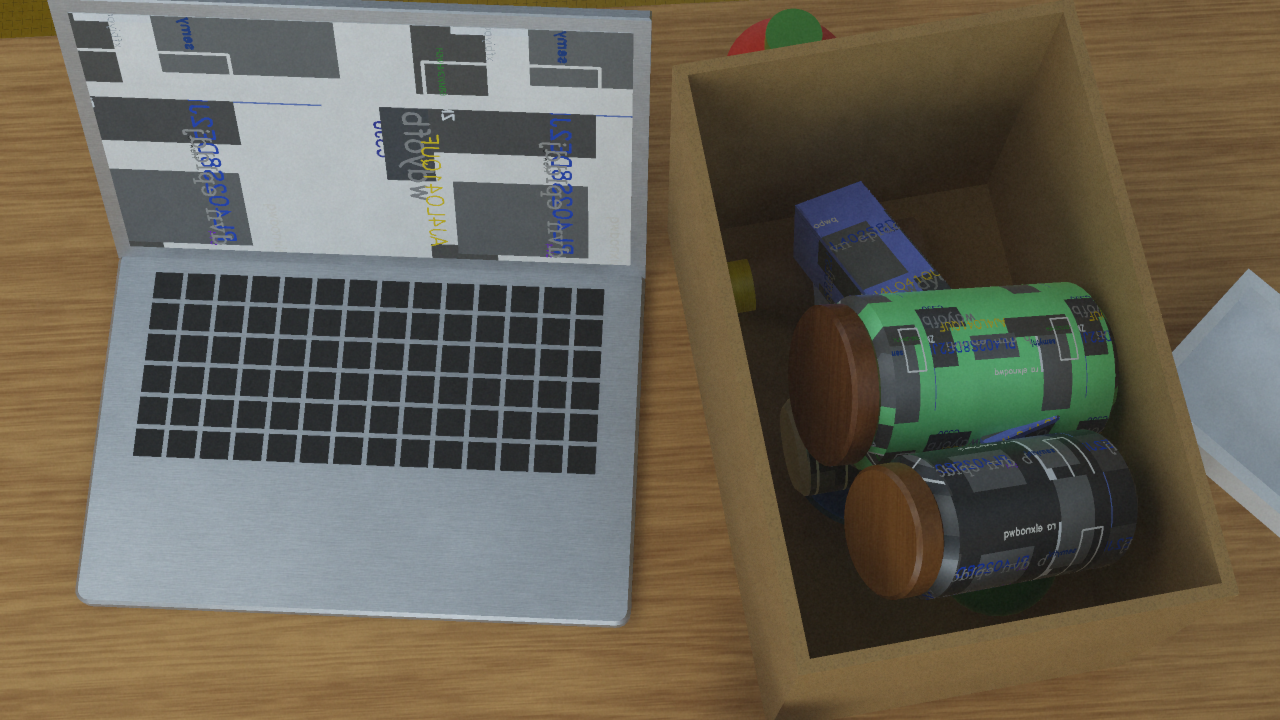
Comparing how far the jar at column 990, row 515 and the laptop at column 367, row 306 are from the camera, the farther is the laptop.
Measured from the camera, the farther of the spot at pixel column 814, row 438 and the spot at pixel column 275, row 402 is the spot at pixel column 275, row 402.
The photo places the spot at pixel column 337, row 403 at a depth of one hundred eight centimetres.
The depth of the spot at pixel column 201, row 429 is one hundred eight centimetres.
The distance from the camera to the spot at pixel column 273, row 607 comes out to one hundred five centimetres.
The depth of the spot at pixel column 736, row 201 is one hundred nine centimetres.
